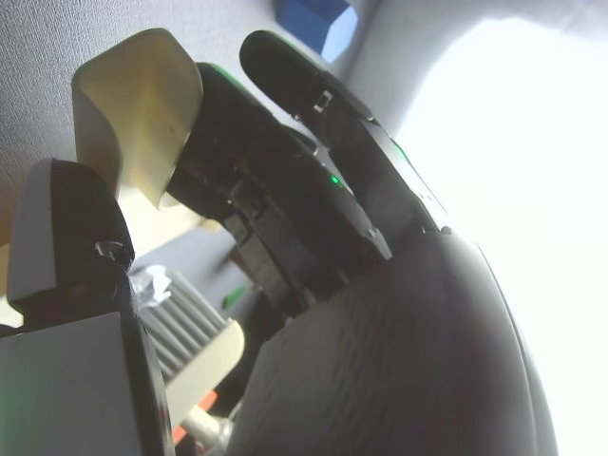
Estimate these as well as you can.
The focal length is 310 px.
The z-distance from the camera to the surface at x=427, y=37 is 28.7 centimetres.
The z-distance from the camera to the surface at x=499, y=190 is 35.3 centimetres.
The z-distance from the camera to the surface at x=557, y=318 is 41.7 centimetres.
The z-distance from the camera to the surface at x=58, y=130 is 12.9 centimetres.
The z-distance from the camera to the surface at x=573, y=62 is 23.6 centimetres.
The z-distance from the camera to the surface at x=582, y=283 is 36.1 centimetres.
